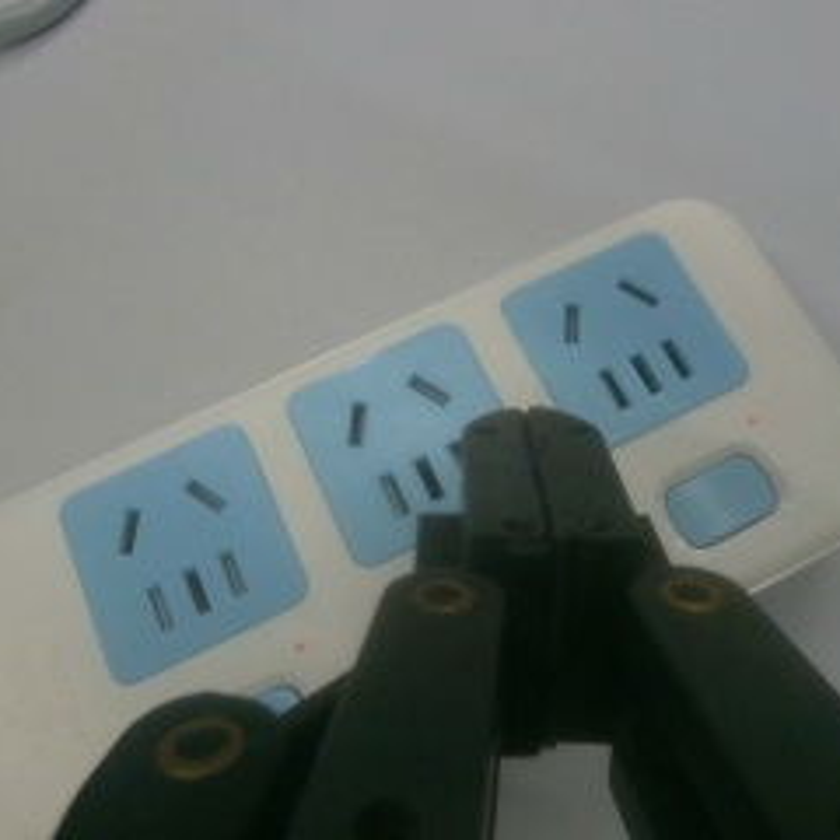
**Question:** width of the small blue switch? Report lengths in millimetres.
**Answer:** 11 millimeters

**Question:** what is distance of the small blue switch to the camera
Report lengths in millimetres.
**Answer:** 126 millimeters

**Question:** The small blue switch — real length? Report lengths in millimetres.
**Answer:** 19 millimeters

